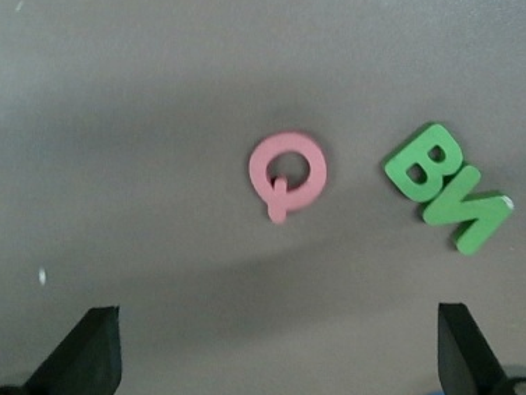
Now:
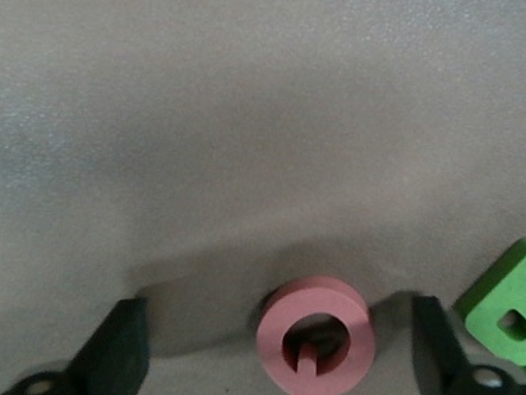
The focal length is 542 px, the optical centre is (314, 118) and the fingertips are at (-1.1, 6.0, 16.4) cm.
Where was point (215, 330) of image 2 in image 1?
[222, 158]
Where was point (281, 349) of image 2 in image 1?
[264, 172]
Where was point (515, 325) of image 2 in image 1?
[417, 174]
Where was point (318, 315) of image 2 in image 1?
[290, 151]
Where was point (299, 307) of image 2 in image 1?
[279, 145]
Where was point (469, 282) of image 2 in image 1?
[391, 147]
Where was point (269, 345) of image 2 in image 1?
[257, 168]
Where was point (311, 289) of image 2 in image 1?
[288, 135]
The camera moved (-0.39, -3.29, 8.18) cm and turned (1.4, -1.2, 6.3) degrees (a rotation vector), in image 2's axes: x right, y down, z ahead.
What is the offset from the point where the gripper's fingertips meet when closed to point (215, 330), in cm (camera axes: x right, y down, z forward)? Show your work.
Match in image 1: (222, 158)
Lens distortion: small
Corrected for the turn = (222, 158) rotated by (-1.4, 1.2, -6.3) degrees = (239, 180)
Parallax in y = 180 - 330 = -150 px
Pixels from centre = 180 - 118 = 62 px
Depth = (focal length * move down - pixels from centre * move ahead) / parallax = (542 * (-3.29) - 62 * 8.18) / (-150) = (-1783.18 - 507.16) / (-150) = -2290.34 / (-150) = 15.3 cm
Right of the camera = (x - centre x) * depth / focal length = (215 - 314) * 15.3 / 542 = -2.8 cm
Down from the camera = (y - centre y) * depth / focal length = (330 - 118) * 15.3 / 542 = 6.0 cm
From the fingertips = (right, down, depth) - fingertips = (-2.8, 6.0, 15.3) - (-1.1, 6.0, 16.4) = (-1.7, 0.0, -1.1) cm
If I closed now, would that point be between the fingertips? yes
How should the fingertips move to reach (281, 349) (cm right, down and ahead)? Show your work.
Match in image 1: (264, 172)
Lens distortion: small
Corrected for the turn = (264, 172) rotated by (-1.4, 1.2, -6.3) degrees = (282, 190)
Parallax in y = 190 - 349 = -159 px
Pixels from centre = 190 - 118 = 72 px
Depth = (focal length * move down - pixels from centre * move ahead) / parallax = (542 * (-3.29) - 72 * 8.18) / (-159) = (-1783.18 - 588.96) / (-159) = -2372.14 / (-159) = 14.9 cm
Right of the camera = (x - centre x) * depth / focal length = (281 - 314) * 14.9 / 542 = -0.9 cm
Down from the camera = (y - centre y) * depth / focal length = (349 - 118) * 14.9 / 542 = 6.4 cm
From the fingertips = (right, down, depth) - fingertips = (-0.9, 6.4, 14.9) - (-1.1, 6.0, 16.4) = (0.2, 0.4, -1.5) cm
If I closed now, would that point be between the fingertips? yes
